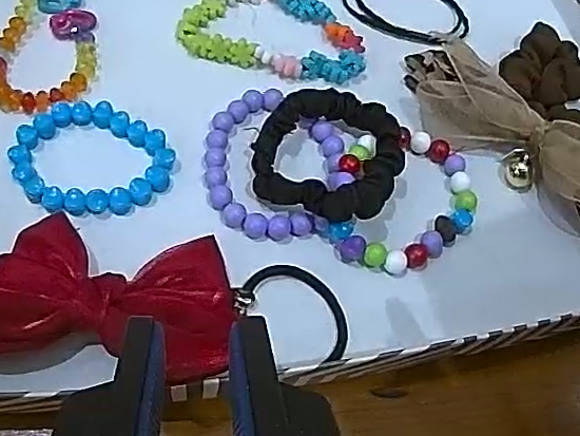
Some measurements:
Relative to the camera, the tan ribbon bow located at (465, 97) sits at a depth of 262 mm.
The black scrunchie located at (366, 197) has a width of 58 mm.
The distance from the camera to the red bow located at (38, 292) is 222 mm.
Relative to the camera, the brown scrunchie located at (547, 74) sits at a depth of 275 mm.
